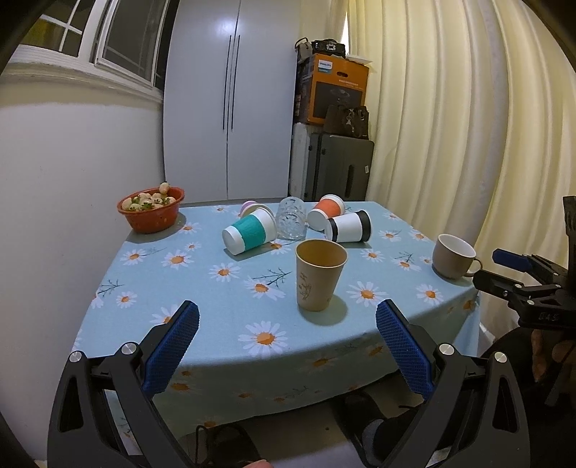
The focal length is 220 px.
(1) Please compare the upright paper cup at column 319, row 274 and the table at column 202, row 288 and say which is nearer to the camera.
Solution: Going with the upright paper cup.
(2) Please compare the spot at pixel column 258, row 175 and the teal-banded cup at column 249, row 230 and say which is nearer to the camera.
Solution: Going with the teal-banded cup at column 249, row 230.
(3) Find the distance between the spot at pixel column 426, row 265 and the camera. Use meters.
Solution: Close to 0.430 meters.
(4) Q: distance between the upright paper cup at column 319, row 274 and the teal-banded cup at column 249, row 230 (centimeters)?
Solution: Approximately 18.7 centimeters.
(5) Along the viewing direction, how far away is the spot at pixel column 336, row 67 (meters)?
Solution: 1.156 meters, roughly.
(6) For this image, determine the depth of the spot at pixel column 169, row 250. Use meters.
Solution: 0.417 meters.
